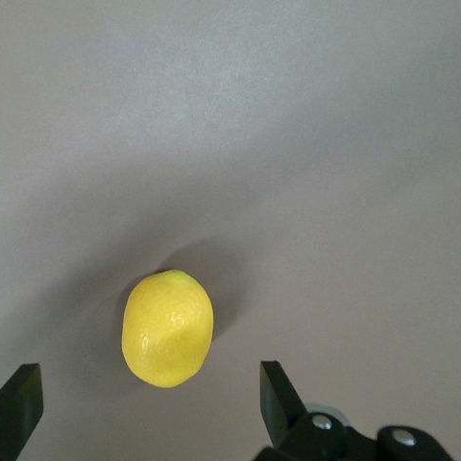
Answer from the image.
The lemon is at a depth of 9.3 inches.
A gripper closing on the lemon needs an opening of about 2.4 inches.
